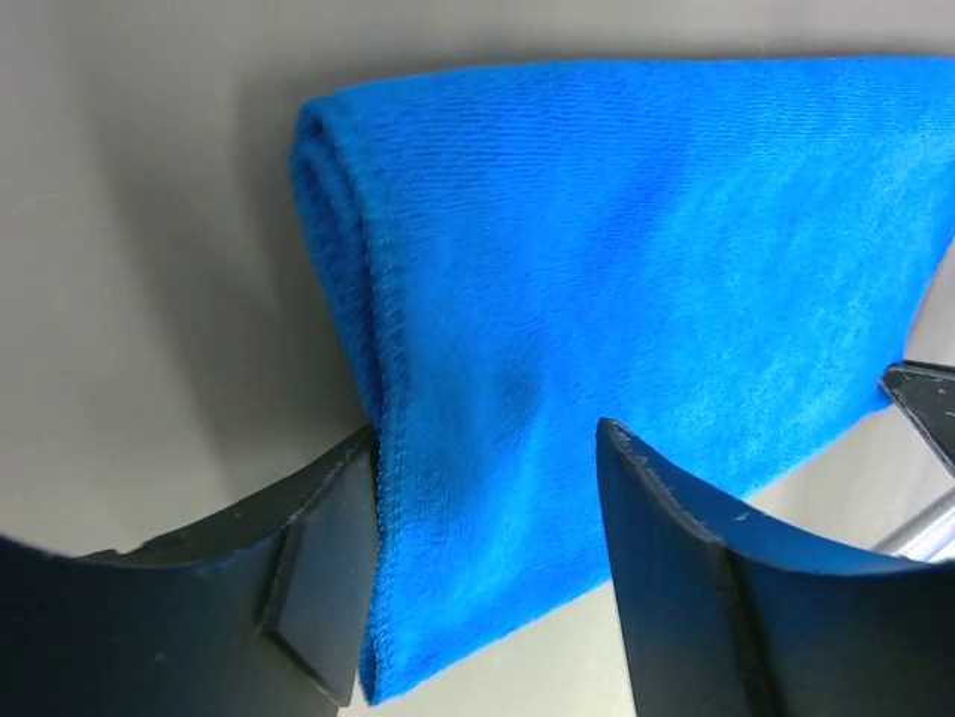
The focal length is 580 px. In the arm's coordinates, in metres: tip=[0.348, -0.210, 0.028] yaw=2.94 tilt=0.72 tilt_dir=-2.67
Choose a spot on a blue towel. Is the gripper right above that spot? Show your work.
Blue towel: pixel (691, 253)
Going straight down, the gripper lands at: (488, 434)
Offset right in the image ≈ 0.069 m
Offset up in the image ≈ 0.037 m
Image right, in the arm's axes = (cos(yaw), sin(yaw)) = (cos(2.94), sin(2.94)) = (-0.980, 0.200)
Image up, in the arm's axes = (-sin(yaw), cos(yaw)) = (-0.200, -0.980)
Move = offset right * image right + offset up * image up = 0.069 * (-0.980, 0.200) + 0.037 * (-0.200, -0.980) = (-0.075, -0.022) m
New position = tip + move = (0.348, -0.210) + (-0.075, -0.022) = (0.273, -0.232) m
Distance to move = sqrt((-0.075)^2 + (-0.022)^2) = 0.078 m
Lined up (within 0.02 m)? 0.078 >= 0.02, so no
